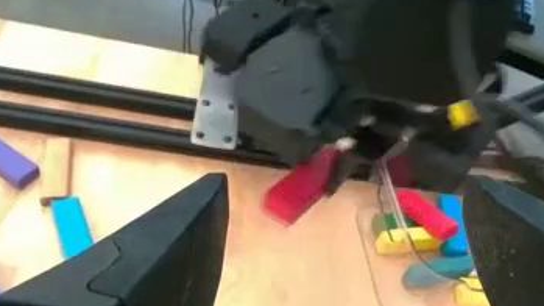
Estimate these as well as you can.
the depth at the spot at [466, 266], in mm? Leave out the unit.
523
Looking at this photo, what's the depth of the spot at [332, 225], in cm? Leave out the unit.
55.2
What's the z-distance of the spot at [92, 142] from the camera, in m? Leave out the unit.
0.562
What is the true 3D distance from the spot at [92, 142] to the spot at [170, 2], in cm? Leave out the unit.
185.2
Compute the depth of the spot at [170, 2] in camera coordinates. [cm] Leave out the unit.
226.8
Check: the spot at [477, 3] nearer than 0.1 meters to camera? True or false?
false
